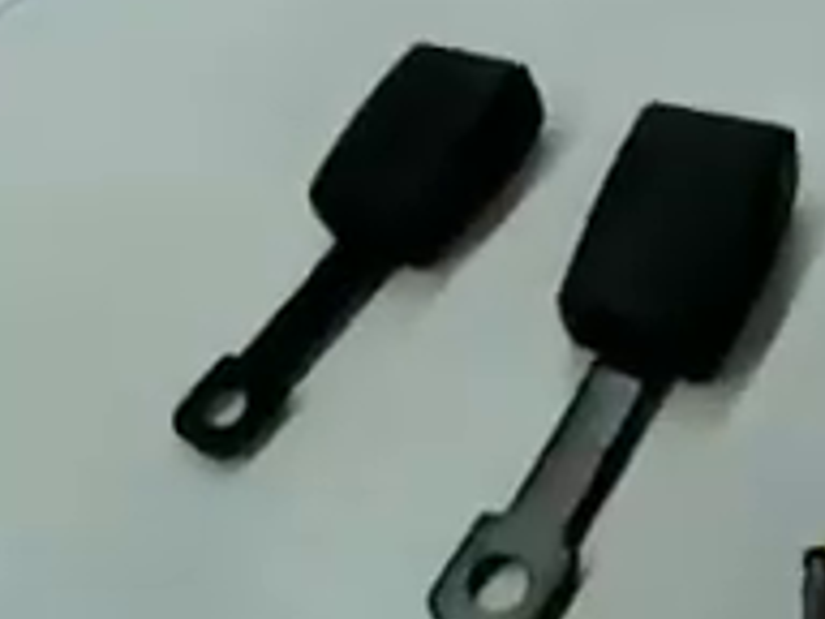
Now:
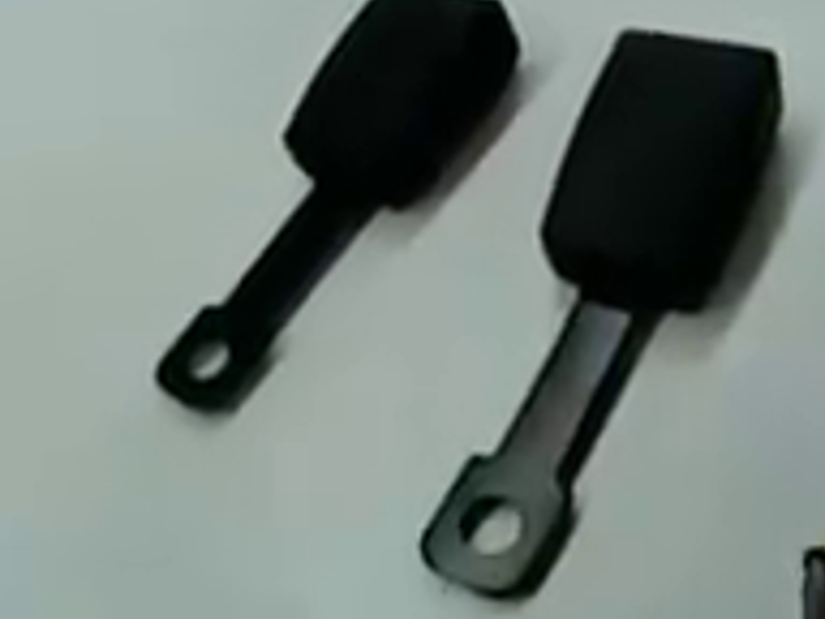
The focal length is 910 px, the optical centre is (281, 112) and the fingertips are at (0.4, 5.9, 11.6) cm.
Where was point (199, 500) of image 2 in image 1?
[210, 543]
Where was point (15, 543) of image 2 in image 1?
[22, 575]
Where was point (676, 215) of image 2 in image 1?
[691, 286]
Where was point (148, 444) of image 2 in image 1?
[160, 487]
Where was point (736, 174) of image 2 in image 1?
[752, 247]
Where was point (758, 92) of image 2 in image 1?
[775, 168]
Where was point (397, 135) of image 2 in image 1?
[421, 195]
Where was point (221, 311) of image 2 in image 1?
[240, 361]
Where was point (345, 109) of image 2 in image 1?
[370, 168]
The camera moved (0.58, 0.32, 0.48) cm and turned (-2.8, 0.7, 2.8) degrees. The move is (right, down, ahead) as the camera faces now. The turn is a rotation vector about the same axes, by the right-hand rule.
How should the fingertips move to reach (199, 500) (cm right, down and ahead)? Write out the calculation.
Same point in image 1: (210, 543)
Lens distortion: too large to triangulate
Estimated depth ~ 23.1 cm
Right of the camera ~ -2.2 cm
Down from the camera ~ 10.6 cm
Offset = (right, down, depth) - fingertips = (-2.2, 10.6, 23.1) - (0.4, 5.9, 11.6) = (-2.6, 4.7, 11.5) cm
Between the fingers? no
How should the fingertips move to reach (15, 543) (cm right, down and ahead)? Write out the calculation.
Same point in image 1: (22, 575)
Lens distortion: too large to triangulate
Estimated depth ~ 24.1 cm
Right of the camera ~ -7.9 cm
Down from the camera ~ 12.8 cm
Offset = (right, down, depth) - fingertips = (-7.9, 12.8, 24.1) - (0.4, 5.9, 11.6) = (-8.3, 6.9, 12.5) cm
Between the fingers? no
